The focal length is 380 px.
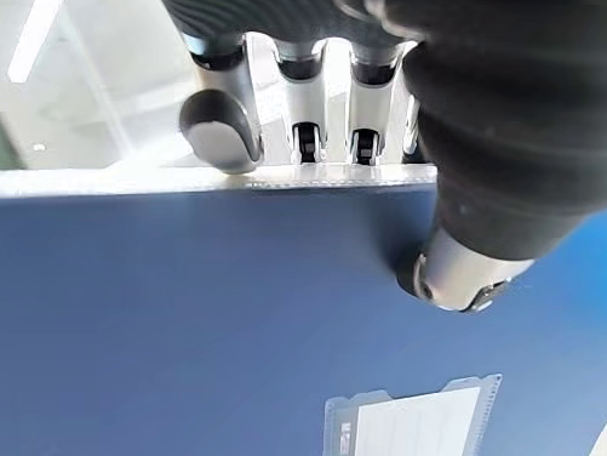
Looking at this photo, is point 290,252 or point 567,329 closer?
point 290,252

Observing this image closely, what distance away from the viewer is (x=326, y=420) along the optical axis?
0.540 feet

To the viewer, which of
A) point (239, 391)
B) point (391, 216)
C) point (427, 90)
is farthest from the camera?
point (239, 391)

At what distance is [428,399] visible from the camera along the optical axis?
0.559ft

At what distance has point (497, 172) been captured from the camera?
0.058 metres

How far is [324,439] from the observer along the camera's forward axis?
17.0cm

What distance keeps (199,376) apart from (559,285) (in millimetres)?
150

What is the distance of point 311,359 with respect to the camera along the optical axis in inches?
5.81

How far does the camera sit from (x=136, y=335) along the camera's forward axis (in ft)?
0.424

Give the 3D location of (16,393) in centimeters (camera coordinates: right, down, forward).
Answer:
(-9.2, 5.3, 13.1)

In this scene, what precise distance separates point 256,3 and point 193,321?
3.77 inches

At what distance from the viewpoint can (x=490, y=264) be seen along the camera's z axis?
0.257ft

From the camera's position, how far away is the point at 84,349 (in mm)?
128

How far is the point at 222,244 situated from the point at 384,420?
11.6 cm

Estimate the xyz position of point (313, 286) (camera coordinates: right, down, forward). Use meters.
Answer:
(0.004, 0.021, 0.132)

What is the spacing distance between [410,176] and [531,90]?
76 mm

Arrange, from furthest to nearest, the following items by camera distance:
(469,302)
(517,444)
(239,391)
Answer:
(517,444)
(239,391)
(469,302)

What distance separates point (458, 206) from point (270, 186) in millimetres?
59

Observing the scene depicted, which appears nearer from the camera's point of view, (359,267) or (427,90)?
(427,90)

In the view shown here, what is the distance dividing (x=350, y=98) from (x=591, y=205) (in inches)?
4.40

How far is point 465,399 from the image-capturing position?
0.176 m

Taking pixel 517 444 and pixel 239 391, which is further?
pixel 517 444

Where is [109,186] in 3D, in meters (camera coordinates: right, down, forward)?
(-0.052, -0.011, 0.110)
